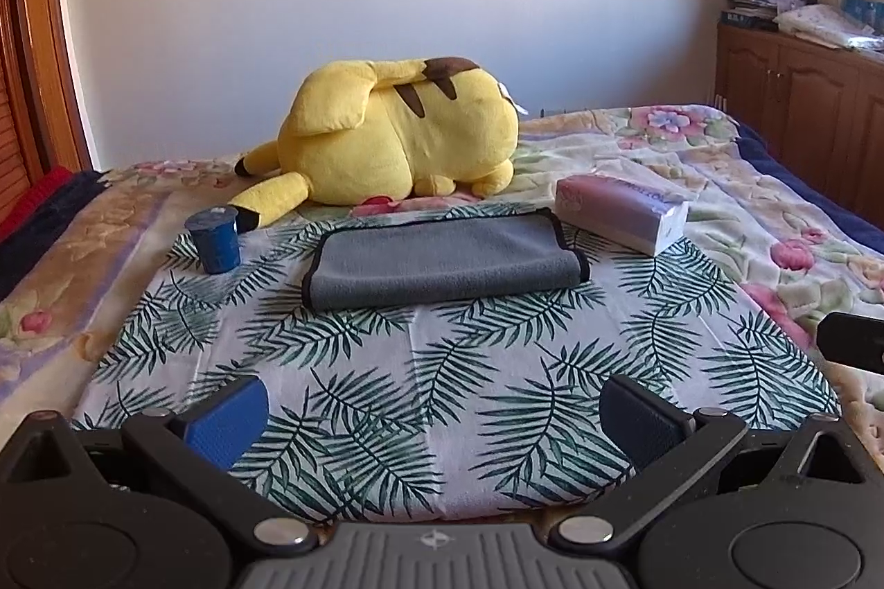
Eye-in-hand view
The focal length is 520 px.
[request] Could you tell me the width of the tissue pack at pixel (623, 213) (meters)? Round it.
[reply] Approximately 0.07 meters
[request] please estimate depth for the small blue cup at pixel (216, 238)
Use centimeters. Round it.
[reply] Approximately 56 centimeters
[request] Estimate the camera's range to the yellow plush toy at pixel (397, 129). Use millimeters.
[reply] Approximately 758 millimeters
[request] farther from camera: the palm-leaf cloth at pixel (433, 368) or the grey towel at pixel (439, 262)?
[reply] The grey towel
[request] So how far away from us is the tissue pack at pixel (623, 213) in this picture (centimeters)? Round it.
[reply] Approximately 57 centimeters
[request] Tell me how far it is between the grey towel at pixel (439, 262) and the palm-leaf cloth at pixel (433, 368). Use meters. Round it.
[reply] Approximately 0.16 meters
